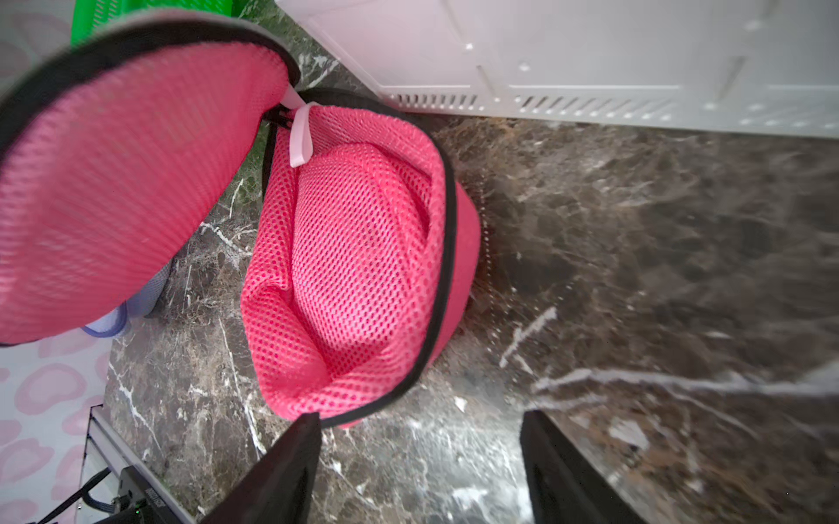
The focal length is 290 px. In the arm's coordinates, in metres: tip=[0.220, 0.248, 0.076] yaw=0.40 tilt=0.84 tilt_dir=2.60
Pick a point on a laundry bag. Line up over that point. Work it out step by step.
Laundry bag: at (80, 201)
Spot straight below the gripper: (489, 391)
Gap right in the picture ≈ -0.087 m
Gap up in the picture ≈ 0.068 m
Picture right, in the arm's axes = (cos(yaw), sin(yaw)) = (cos(0.40), sin(0.40)) = (0.921, 0.389)
Picture up, in the arm's axes = (-sin(yaw), cos(yaw)) = (-0.389, 0.921)
Move = gap right × picture right + gap up × picture up = -0.087 × (0.921, 0.389) + 0.068 × (-0.389, 0.921) = (-0.107, 0.029) m
New position = tip + move = (0.220, 0.248) + (-0.107, 0.029) = (0.113, 0.277) m
Length of the move = √((-0.107)² + 0.029²) = 0.111 m
Lined up before moving (within 0.02 m)? 0.111 ≥ 0.02, so no
